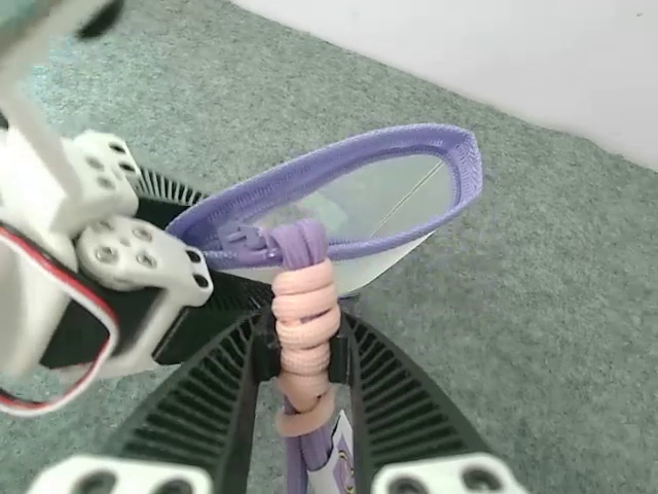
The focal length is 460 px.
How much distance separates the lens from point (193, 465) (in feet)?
0.258

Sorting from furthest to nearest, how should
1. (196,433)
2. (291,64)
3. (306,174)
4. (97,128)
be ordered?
(291,64) → (97,128) → (306,174) → (196,433)

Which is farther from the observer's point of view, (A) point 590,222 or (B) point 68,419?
(A) point 590,222

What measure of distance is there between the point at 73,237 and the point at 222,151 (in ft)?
1.021

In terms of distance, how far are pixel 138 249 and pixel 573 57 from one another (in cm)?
44.1

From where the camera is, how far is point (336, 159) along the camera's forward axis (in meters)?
0.169

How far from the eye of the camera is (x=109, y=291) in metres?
0.123

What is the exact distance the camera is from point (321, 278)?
0.405 ft

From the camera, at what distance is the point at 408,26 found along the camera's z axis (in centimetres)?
46.8

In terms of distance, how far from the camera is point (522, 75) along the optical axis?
461 millimetres

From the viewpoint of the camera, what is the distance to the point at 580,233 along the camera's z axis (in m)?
0.424

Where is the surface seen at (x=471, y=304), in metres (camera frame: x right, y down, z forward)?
(0.106, 0.045, 0.375)

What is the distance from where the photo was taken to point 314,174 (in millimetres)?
167

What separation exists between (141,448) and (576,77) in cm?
48.7

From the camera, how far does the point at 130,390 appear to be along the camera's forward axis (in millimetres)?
311

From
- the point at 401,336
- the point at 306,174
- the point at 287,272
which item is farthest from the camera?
the point at 401,336

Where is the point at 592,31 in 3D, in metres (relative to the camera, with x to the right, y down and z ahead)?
(0.221, -0.189, 0.405)

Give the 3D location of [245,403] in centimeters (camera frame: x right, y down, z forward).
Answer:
(-2.0, 3.3, 10.0)

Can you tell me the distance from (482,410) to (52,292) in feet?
0.973

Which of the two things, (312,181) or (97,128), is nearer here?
(312,181)

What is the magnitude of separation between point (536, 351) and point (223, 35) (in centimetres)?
43.5

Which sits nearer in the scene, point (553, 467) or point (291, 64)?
point (553, 467)

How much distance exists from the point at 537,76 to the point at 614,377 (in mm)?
285
